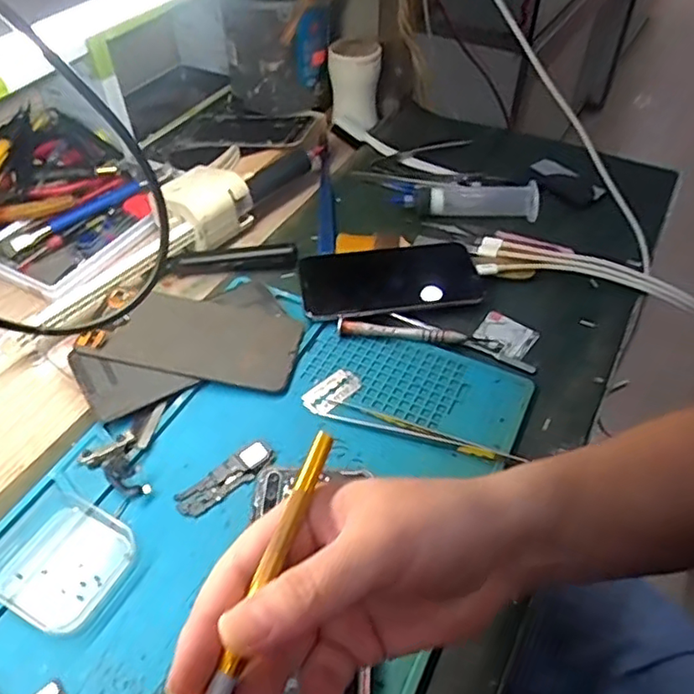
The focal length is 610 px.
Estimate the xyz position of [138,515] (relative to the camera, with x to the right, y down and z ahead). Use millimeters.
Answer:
(-122, 99, 358)

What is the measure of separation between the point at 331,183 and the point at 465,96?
185 millimetres

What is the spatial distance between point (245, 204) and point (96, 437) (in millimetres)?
241

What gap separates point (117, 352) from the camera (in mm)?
427

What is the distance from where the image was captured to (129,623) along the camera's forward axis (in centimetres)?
31.9

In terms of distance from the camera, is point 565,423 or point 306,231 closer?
point 565,423

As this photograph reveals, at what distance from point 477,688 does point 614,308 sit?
29.5 cm

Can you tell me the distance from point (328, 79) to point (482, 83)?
0.16 meters

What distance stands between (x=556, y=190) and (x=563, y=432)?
282mm

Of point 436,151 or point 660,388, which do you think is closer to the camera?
point 660,388

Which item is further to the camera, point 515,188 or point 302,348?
point 515,188

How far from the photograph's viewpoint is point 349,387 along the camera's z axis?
42.2 cm

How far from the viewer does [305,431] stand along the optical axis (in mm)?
397

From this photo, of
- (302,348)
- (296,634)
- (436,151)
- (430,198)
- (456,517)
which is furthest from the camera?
(436,151)

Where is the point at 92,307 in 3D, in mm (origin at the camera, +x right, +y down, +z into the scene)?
(-189, -30, 456)

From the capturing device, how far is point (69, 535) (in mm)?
346

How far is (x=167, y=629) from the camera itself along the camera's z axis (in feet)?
1.04

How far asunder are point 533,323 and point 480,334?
4.1 cm

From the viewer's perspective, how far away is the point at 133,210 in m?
0.56

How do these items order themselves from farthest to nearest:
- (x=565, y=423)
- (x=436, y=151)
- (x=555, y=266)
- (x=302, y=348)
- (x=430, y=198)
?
(x=436, y=151), (x=430, y=198), (x=555, y=266), (x=302, y=348), (x=565, y=423)

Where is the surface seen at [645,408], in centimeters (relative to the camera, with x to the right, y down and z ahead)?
(26.4, 5.5, 54.2)

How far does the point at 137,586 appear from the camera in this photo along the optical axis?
33.2 cm

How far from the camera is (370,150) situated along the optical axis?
0.62 meters
